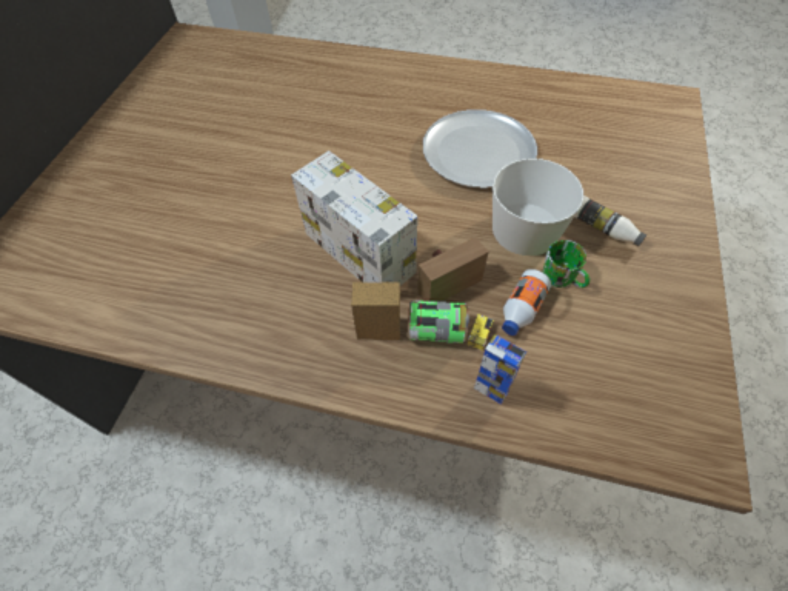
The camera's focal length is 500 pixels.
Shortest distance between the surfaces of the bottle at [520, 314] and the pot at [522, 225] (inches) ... 2.6 in
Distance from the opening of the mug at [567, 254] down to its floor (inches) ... 2.5 in
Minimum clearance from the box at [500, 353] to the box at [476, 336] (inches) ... 2.0 in
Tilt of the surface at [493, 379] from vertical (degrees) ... 0 deg
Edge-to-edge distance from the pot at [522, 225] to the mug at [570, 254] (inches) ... 0.5 in
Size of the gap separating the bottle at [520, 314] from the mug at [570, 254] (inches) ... 0.9 in
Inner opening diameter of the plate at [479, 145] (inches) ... 10.9 in
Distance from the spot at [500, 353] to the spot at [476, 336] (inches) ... 6.8 in
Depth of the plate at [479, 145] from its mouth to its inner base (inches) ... 0.8 in
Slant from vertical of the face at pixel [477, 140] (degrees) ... 90 deg
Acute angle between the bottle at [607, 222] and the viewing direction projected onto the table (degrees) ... 47 deg
